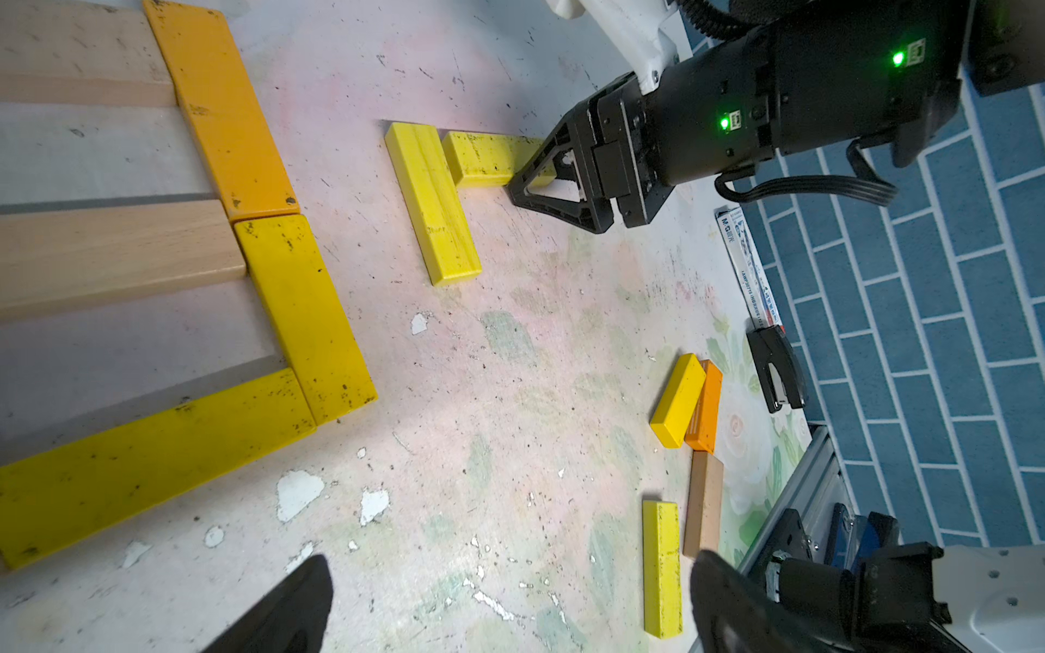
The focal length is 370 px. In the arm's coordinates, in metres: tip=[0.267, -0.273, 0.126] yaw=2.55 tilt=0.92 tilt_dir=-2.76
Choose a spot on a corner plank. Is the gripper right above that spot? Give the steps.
Corner plank: at (153, 457)
Where the gripper would land: (377, 505)
Offset right in the image ≈ -0.085 m
Offset up in the image ≈ 0.025 m
Image right, in the arm's axes = (cos(yaw), sin(yaw)) = (cos(2.55), sin(2.55)) = (-0.830, 0.558)
Image up, in the arm's axes = (-sin(yaw), cos(yaw)) = (-0.558, -0.830)
Move = offset right × image right + offset up × image up = -0.085 × (-0.830, 0.558) + 0.025 × (-0.558, -0.830) = (0.057, -0.068) m
New position = tip + move = (0.267, -0.273) + (0.057, -0.068) = (0.324, -0.341) m
Length of the move = √(0.057² + (-0.068)²) = 0.089 m
Lined up (within 0.02 m)? 0.089 ≥ 0.02, so no
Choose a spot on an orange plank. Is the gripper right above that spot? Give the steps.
Orange plank: at (220, 108)
Where the gripper would land: (377, 505)
Offset right in the image ≈ -0.086 m
Offset up in the image ≈ 0.164 m
Image right, in the arm's axes = (cos(yaw), sin(yaw)) = (cos(2.55), sin(2.55)) = (-0.830, 0.558)
Image up, in the arm's axes = (-sin(yaw), cos(yaw)) = (-0.558, -0.830)
Move = offset right × image right + offset up × image up = -0.086 × (-0.830, 0.558) + 0.164 × (-0.558, -0.830) = (-0.020, -0.184) m
New position = tip + move = (0.267, -0.273) + (-0.020, -0.184) = (0.247, -0.457) m
Length of the move = √((-0.020)² + (-0.184)²) = 0.185 m
Lined up (within 0.02 m)? 0.185 ≥ 0.02, so no
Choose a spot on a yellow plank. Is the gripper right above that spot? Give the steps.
Yellow plank: at (304, 316)
Where the gripper would land: (377, 505)
Offset right in the image ≈ -0.044 m
Offset up in the image ≈ 0.081 m
Image right, in the arm's axes = (cos(yaw), sin(yaw)) = (cos(2.55), sin(2.55)) = (-0.830, 0.558)
Image up, in the arm's axes = (-sin(yaw), cos(yaw)) = (-0.558, -0.830)
Move = offset right × image right + offset up × image up = -0.044 × (-0.830, 0.558) + 0.081 × (-0.558, -0.830) = (-0.009, -0.092) m
New position = tip + move = (0.267, -0.273) + (-0.009, -0.092) = (0.258, -0.365) m
Length of the move = √((-0.009)² + (-0.092)²) = 0.092 m
Lined up (within 0.02 m)? 0.092 ≥ 0.02, so no
